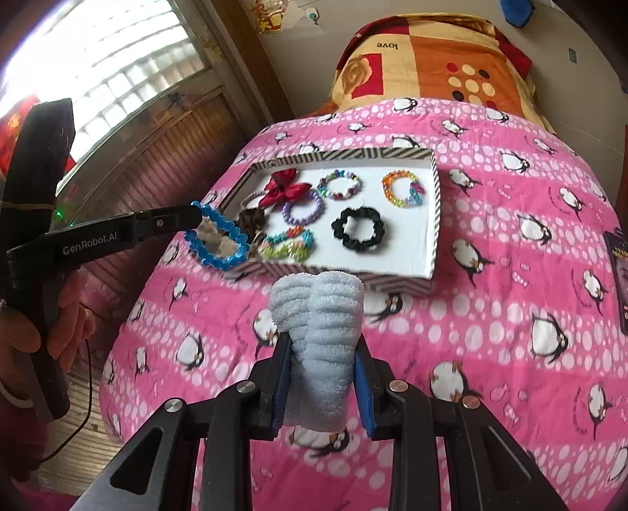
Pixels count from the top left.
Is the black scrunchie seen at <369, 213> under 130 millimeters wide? yes
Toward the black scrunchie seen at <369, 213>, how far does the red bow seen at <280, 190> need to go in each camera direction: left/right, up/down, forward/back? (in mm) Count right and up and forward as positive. [+121, -59, -79]
